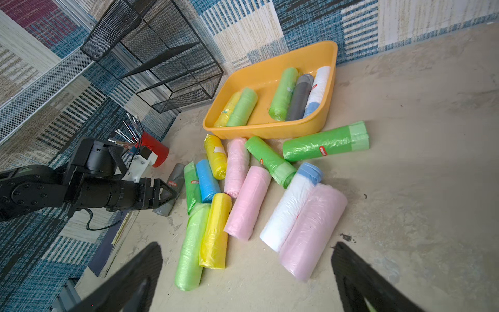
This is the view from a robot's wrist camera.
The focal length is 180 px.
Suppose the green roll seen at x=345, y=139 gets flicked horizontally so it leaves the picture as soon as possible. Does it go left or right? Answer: Right.
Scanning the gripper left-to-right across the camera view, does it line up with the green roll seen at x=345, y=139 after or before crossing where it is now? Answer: After.
